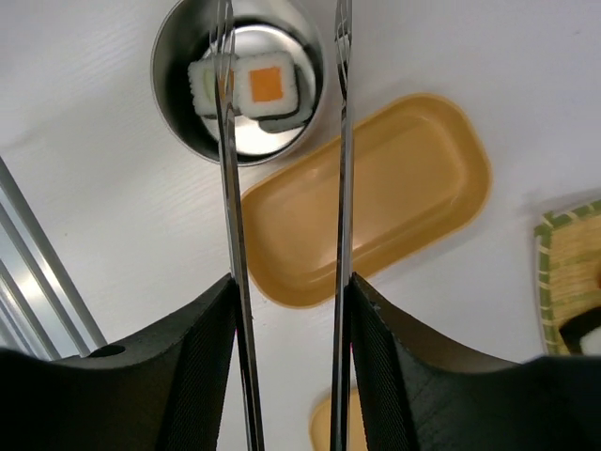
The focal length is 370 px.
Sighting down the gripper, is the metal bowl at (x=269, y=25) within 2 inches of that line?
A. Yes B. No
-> A
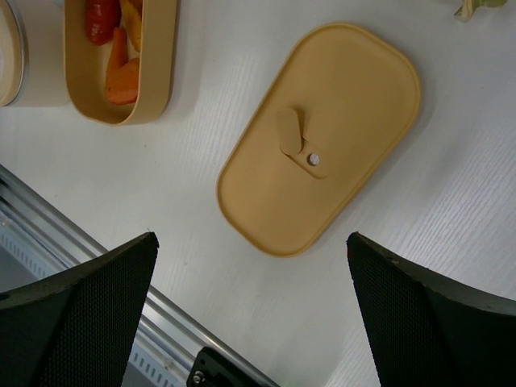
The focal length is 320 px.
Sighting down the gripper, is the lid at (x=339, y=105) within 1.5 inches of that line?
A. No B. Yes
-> A
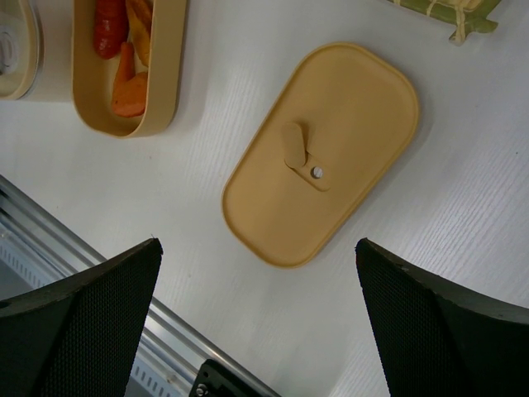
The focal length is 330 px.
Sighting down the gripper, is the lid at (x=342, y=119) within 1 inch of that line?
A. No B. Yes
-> A
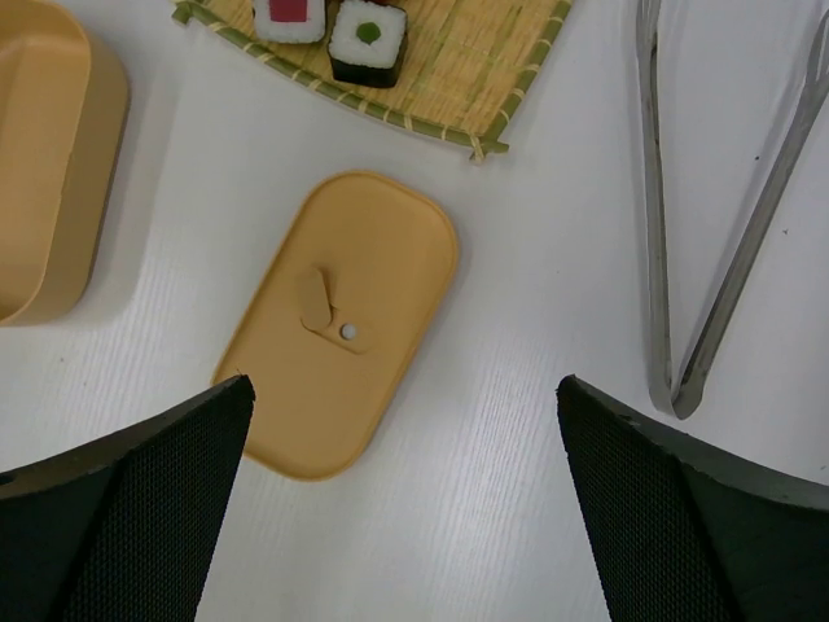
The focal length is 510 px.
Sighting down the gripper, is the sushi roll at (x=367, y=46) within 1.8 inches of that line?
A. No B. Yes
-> B
